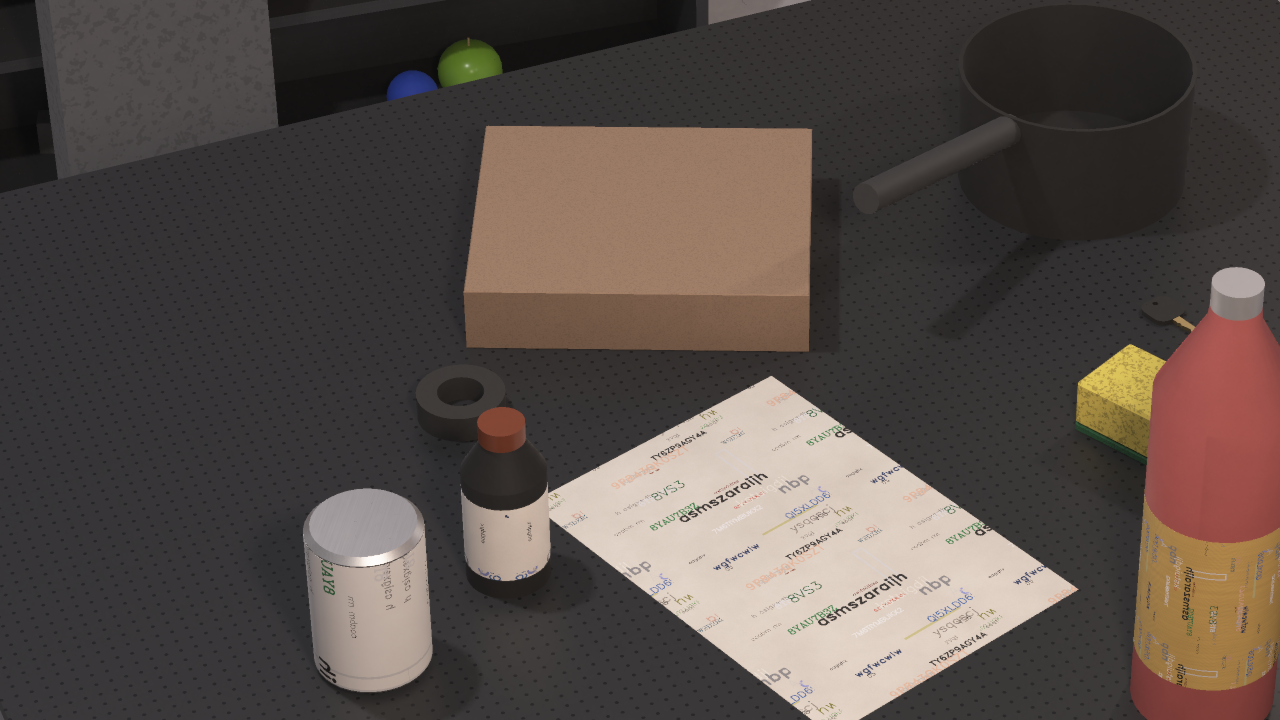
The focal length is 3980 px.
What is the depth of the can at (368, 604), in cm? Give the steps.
True span ≈ 12.7 cm
Edges: (361, 489), (374, 693)
Apparent span = √((374 − 361)² + (693 − 489)²) = 204 px
Distance from the camera = focal length × true span / apparent span = 3980 × 12.7 / 204 = 247.8 cm
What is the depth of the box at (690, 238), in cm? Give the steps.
True span ≈ 23.6 cm
Edges: (471, 236), (810, 240)
Apparent span = √((810 − 471)² + (240 − 236)²) = 339 px
Distance from the camera = focal length × true span / apparent span = 3980 × 23.6 / 339 = 277.1 cm
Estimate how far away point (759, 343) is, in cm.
273.2
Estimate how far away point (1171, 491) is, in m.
2.319
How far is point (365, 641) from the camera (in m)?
2.432
